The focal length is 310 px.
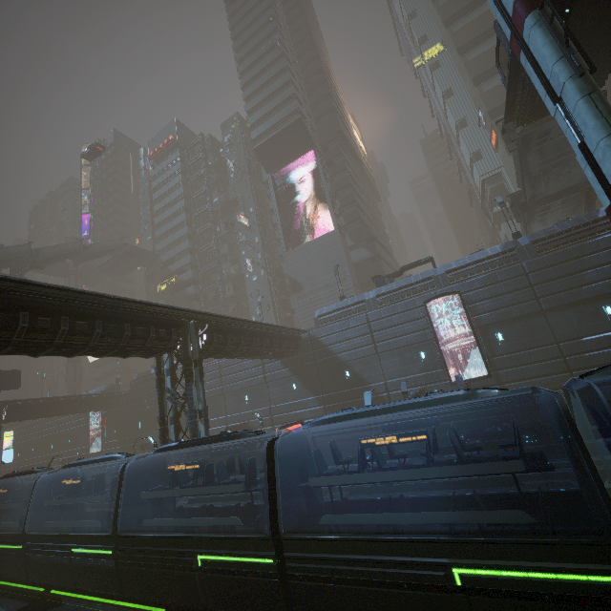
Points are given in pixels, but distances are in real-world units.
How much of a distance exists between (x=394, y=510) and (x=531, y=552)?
4.40m

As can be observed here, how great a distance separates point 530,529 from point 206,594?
10.3 m

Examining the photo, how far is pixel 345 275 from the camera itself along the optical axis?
41.0 meters

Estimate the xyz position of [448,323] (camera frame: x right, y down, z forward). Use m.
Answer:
(11.18, 1.38, 23.92)

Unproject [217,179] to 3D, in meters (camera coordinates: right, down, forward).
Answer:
(-17.30, -24.78, 59.84)

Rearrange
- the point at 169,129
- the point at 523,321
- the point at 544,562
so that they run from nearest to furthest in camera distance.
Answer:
the point at 544,562, the point at 523,321, the point at 169,129

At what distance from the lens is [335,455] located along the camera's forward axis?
10.5 meters

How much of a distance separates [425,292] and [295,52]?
56305 mm

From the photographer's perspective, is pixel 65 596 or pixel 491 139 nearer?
pixel 65 596

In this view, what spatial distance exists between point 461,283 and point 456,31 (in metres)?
45.1

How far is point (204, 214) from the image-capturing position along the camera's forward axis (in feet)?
195

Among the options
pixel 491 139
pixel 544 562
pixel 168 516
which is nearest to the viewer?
pixel 544 562

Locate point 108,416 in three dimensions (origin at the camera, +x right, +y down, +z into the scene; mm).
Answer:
(-28091, 15848, 43531)

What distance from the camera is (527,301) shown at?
21516 mm

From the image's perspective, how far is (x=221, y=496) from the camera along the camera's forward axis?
13.4 metres

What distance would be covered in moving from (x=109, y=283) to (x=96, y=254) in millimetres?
22912

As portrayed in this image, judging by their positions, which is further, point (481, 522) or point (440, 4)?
point (440, 4)

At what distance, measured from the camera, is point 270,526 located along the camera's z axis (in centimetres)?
932

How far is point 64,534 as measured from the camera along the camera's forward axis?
570 inches

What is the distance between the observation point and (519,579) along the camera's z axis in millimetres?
6348

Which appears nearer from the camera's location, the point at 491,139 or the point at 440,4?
the point at 491,139

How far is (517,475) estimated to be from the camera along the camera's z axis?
15672mm

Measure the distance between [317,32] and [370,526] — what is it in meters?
81.9
